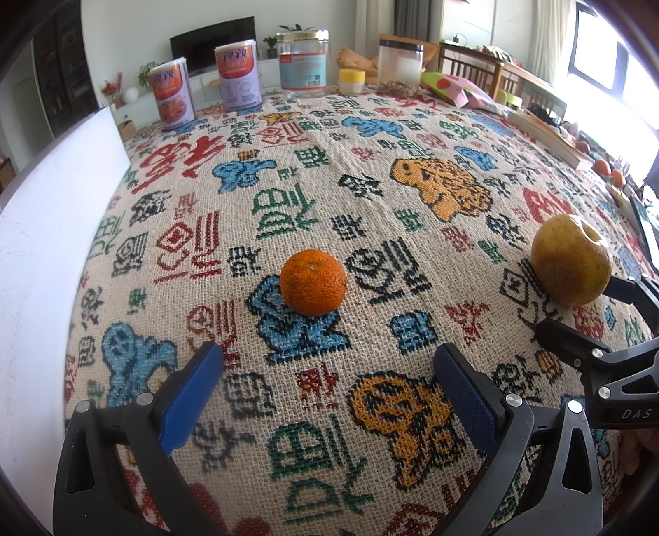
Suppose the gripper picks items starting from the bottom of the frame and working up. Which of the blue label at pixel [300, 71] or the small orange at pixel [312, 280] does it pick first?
the small orange

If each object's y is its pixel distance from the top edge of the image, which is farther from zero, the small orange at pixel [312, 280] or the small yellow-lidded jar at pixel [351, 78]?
the small orange

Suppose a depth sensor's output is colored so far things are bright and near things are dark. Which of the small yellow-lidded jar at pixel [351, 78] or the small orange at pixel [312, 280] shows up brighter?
the small yellow-lidded jar

